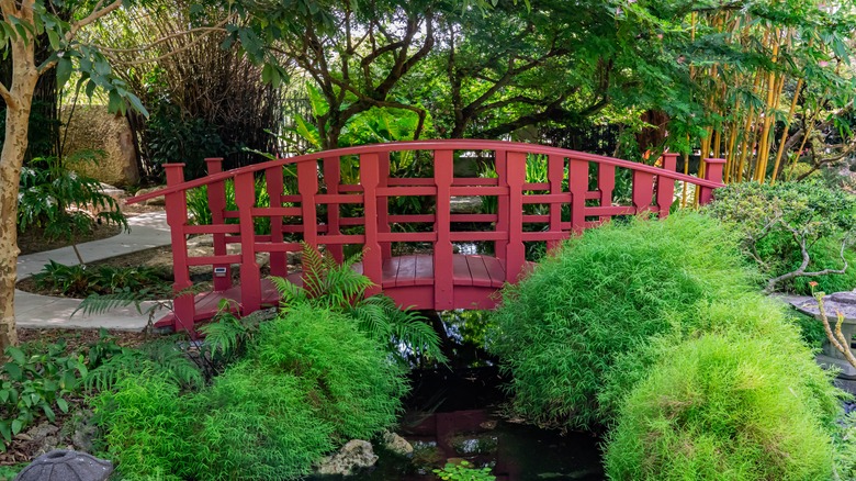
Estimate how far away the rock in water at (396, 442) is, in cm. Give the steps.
Opposite edges: (382, 437), (413, 451)
Physical span ≈ 21.0 cm
Span in pixels = √((413 − 382)² + (451 − 437)²) = 34 px
Focal length ≈ 740 px
Depth = focal length × physical span ÷ span in pixels = 740 × 21.0 ÷ 34 = 457.1 cm
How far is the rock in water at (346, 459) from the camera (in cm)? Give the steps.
Opposite edges: (315, 471), (373, 449)
Physical span ≈ 35.6 cm
Span in pixels = √((373 − 315)² + (471 − 449)²) = 62 px
Depth = focal length × physical span ÷ span in pixels = 740 × 35.6 ÷ 62 = 424.9 cm
